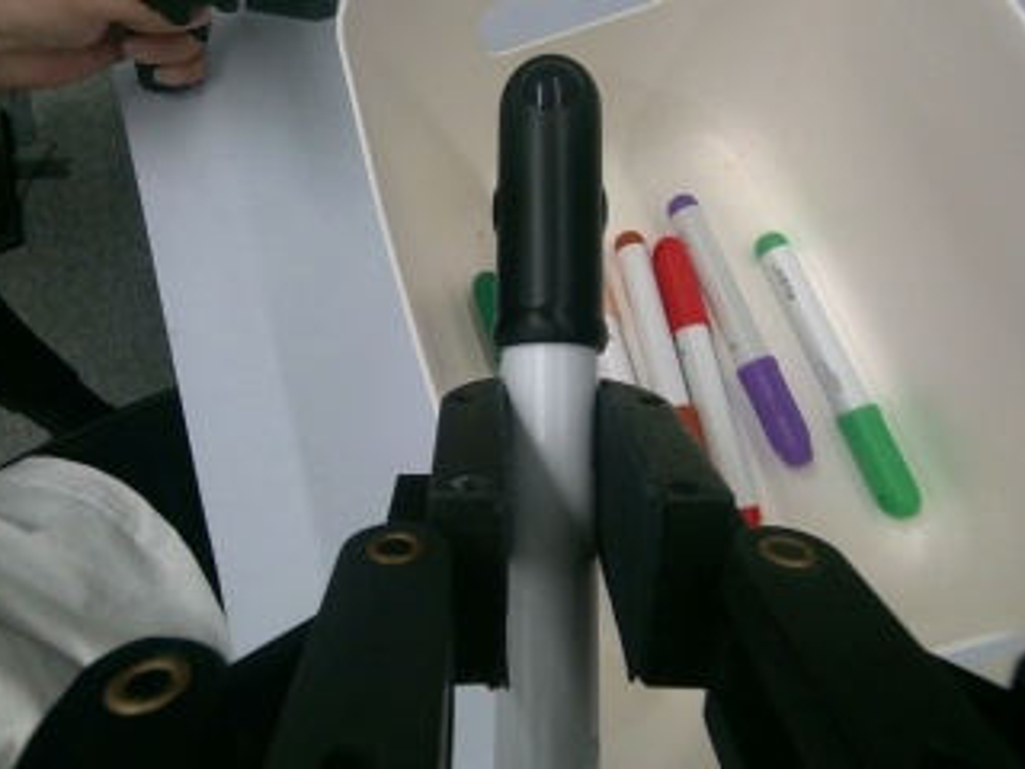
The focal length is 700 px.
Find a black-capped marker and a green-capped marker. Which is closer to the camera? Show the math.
Black-capped marker: pixel (549, 289), depth ≈ 10.5 cm
Green-capped marker: pixel (834, 376), depth ≈ 29.3 cm
Depths: 10.5 < 29.3
Closer: black-capped marker
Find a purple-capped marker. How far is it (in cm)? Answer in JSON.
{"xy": [744, 338], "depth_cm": 29.9}
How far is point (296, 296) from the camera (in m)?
0.357
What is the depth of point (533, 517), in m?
0.096
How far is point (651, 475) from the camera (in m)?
0.077
